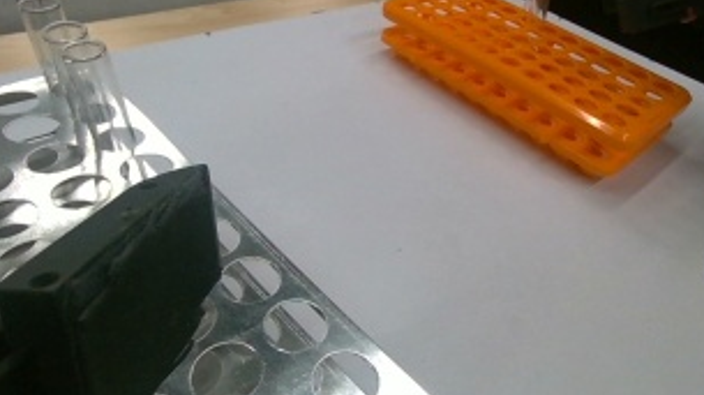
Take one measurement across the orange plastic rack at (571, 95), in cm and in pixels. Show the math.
Actual span ≈ 24.4 cm
Edge pixels: (384, 5), (654, 140)
Span in pixels = √((654 - 384)² + (140 - 5)²) = 302 px
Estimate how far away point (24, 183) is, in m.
0.176
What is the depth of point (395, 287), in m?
0.261
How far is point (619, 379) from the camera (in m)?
0.240
